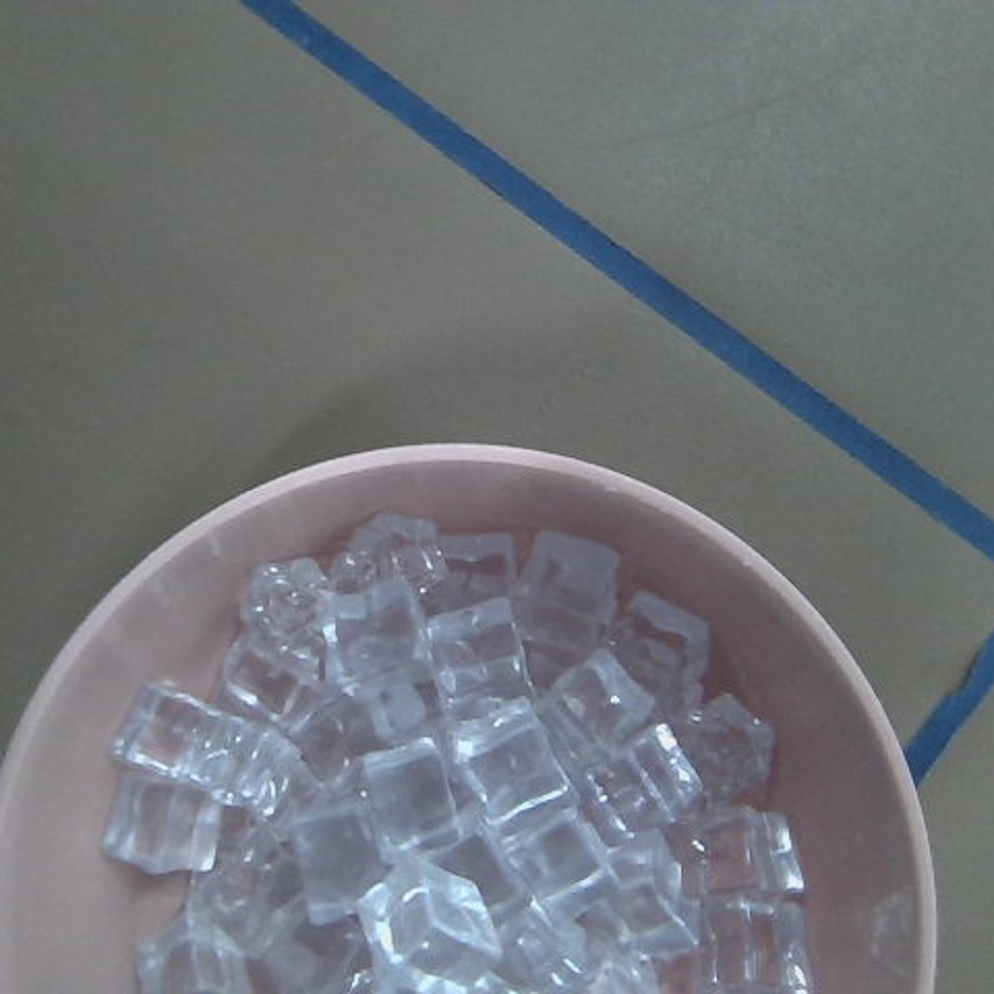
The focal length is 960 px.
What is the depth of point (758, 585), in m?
0.21
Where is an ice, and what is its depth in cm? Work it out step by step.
Position in the image: (162, 829)
Edges: (113, 812), (216, 843)
Size in the image = √((216 − 113)² + (843 − 812)²) = 108 px
Real size ≈ 2.8 cm
Distance from the camera = focal length × real size ÷ size in the image = 960 × 2.8 ÷ 108 = 24.9 cm
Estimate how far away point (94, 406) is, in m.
0.31
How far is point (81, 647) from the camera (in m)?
0.21
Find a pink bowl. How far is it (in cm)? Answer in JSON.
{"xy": [65, 912], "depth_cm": 23.4}
